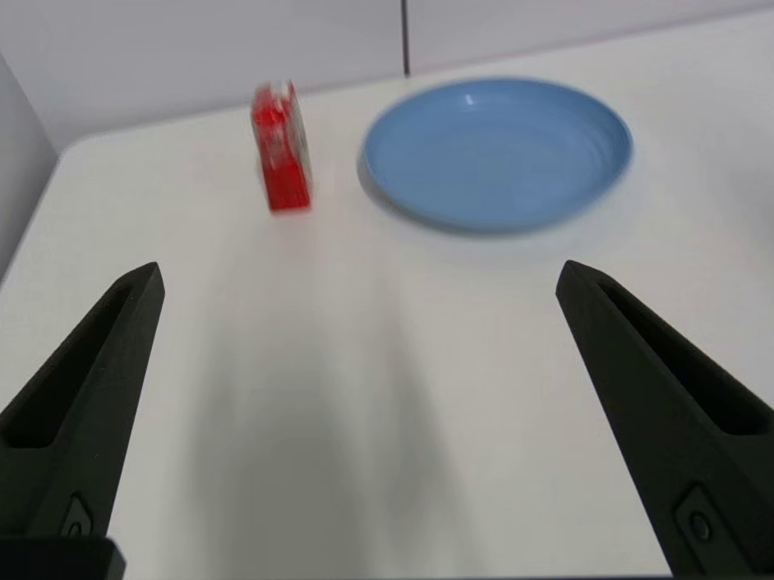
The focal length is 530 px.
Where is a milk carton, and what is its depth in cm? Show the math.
Location: (283, 148)
Opposite edges: (268, 83), (294, 211)
Apparent span = √((294 − 268)² + (211 − 83)²) = 131 px
Physical span ≈ 9.5 cm
Distance from the camera = focal length × physical span ÷ apparent span = 530 × 9.5 ÷ 131 = 38.4 cm
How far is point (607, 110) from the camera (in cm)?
41.2
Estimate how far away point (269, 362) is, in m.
0.324
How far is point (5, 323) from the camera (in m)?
0.382
